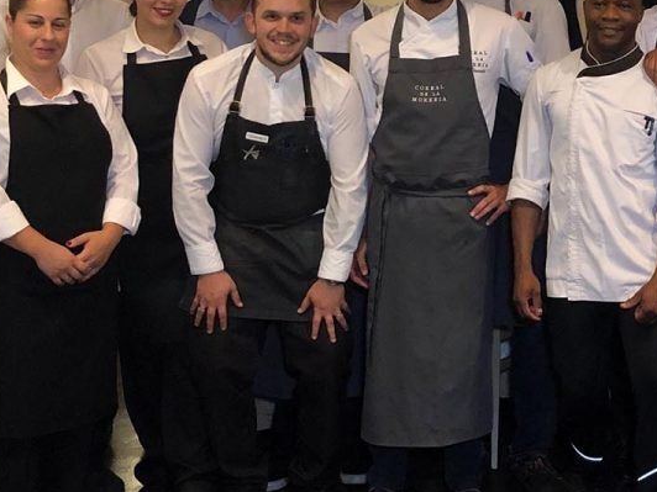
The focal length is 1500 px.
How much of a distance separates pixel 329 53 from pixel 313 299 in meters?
0.78

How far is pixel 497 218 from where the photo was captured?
12.1 feet

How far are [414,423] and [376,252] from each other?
17.0 inches

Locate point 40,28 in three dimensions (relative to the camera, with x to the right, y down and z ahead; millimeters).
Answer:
(-642, -490, 3472)

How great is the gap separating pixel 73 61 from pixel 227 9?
1.65 feet

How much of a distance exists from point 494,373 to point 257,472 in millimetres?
653

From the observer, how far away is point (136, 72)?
12.6ft

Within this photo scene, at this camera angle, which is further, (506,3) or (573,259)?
(506,3)

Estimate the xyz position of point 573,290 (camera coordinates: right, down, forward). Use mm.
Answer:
(558, 103, 3383)

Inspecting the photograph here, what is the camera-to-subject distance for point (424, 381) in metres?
3.68

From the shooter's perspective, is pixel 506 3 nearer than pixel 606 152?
No

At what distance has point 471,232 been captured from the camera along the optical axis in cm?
365

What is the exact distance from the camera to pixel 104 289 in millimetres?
3641

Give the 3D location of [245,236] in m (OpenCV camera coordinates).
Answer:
(-0.20, -0.02, 3.70)

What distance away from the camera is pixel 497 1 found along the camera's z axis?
407cm

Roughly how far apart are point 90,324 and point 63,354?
97 millimetres

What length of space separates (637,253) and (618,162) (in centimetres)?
21

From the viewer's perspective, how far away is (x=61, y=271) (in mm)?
3478

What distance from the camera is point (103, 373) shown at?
365cm

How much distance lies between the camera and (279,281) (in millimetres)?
3691
